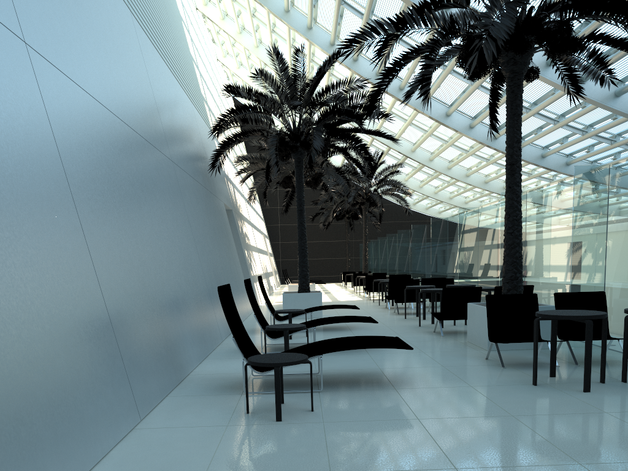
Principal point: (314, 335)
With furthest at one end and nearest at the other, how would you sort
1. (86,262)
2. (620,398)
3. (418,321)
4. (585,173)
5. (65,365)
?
(418,321) > (585,173) > (620,398) > (86,262) > (65,365)

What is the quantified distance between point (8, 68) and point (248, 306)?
11.1 metres

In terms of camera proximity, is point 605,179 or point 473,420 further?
point 605,179

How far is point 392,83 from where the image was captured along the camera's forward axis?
1903 cm

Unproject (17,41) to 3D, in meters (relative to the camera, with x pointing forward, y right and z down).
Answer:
(4.21, -2.34, -2.31)

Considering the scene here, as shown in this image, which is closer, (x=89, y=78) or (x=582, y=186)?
(x=89, y=78)

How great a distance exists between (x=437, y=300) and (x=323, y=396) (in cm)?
884

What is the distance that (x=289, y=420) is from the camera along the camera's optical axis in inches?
185

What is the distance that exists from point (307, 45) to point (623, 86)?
38.2ft

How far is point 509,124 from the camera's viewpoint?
8.09m

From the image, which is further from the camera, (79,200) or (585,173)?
(585,173)

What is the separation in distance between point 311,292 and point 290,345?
17.6 ft

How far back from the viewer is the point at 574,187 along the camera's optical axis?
7685mm

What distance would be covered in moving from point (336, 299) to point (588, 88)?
1049cm

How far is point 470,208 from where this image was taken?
1328 cm

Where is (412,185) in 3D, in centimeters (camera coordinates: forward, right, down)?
(3138, 578, -877)

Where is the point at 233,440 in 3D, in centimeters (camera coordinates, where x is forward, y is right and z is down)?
(418, -63, 83)

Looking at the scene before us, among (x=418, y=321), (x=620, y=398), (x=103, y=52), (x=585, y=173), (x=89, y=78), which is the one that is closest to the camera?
(x=620, y=398)

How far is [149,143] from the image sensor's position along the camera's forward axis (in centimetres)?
790

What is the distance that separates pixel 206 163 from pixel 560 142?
39.5 feet

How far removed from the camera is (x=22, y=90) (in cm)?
409

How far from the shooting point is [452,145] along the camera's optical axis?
22387 millimetres

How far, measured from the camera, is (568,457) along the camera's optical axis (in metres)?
3.63
